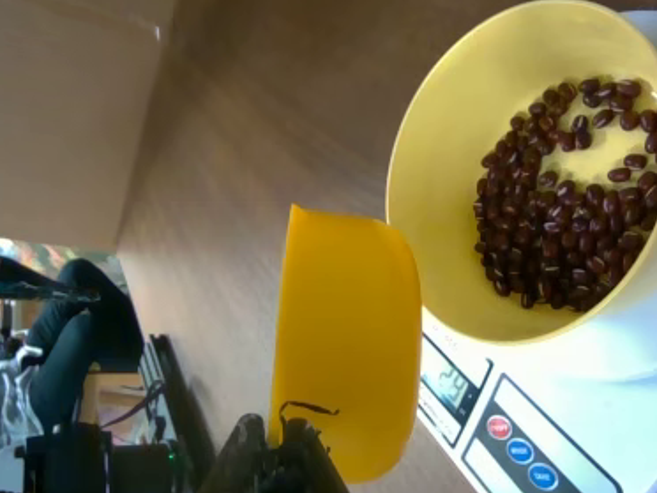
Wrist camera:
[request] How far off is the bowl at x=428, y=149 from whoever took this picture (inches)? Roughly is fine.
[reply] The depth is 10 inches.
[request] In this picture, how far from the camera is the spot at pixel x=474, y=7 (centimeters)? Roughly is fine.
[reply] Looks like 35 centimeters.
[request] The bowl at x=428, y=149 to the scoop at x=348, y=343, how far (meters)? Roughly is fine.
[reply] Around 0.16 meters.
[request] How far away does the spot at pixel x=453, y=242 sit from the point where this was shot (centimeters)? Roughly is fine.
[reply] It's roughly 26 centimeters from the lens.
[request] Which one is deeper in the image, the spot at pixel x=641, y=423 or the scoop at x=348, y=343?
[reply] Probably the spot at pixel x=641, y=423.
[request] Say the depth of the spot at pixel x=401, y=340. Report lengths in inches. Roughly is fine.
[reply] 5 inches from the camera.
